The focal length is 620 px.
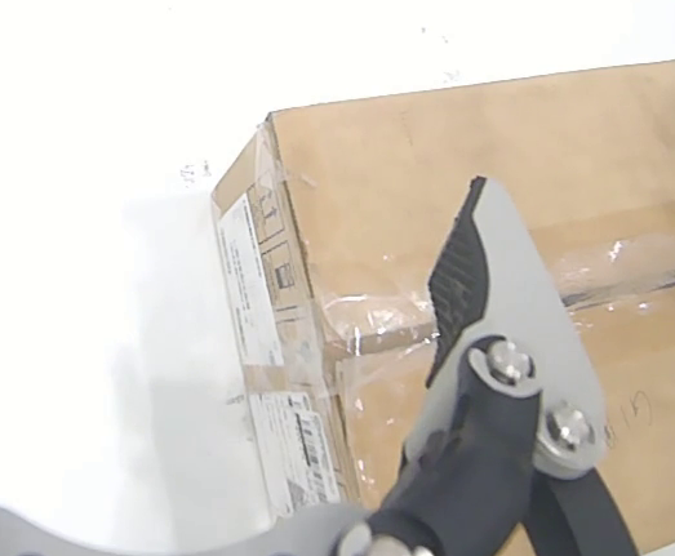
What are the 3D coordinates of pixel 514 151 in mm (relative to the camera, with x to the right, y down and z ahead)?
(93, -68, 358)

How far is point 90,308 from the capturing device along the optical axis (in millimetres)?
417

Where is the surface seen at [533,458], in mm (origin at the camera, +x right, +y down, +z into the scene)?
(23, 22, 90)

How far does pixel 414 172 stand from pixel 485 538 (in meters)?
0.27

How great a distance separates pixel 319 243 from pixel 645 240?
0.18 m

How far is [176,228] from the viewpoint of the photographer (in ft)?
1.46

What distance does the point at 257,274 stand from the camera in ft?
1.20

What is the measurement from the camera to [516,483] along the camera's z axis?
86 millimetres

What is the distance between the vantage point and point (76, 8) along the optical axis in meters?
0.43

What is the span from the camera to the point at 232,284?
0.43m

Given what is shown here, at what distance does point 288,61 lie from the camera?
0.49 m

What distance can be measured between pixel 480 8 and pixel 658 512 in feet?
1.35

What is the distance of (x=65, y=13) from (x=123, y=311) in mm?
238

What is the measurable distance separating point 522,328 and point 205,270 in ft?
1.20

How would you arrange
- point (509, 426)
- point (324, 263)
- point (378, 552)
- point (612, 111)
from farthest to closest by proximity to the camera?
point (612, 111), point (324, 263), point (509, 426), point (378, 552)

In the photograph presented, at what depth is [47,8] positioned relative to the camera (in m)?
0.42

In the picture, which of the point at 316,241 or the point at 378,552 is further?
the point at 316,241

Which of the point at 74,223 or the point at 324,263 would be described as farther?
the point at 74,223

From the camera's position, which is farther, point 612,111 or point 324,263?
point 612,111

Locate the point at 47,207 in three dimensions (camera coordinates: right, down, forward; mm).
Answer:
(-203, -46, 410)

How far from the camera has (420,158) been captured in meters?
0.34

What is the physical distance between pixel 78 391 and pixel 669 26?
2.093 feet

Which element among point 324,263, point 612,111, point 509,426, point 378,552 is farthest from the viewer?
point 612,111
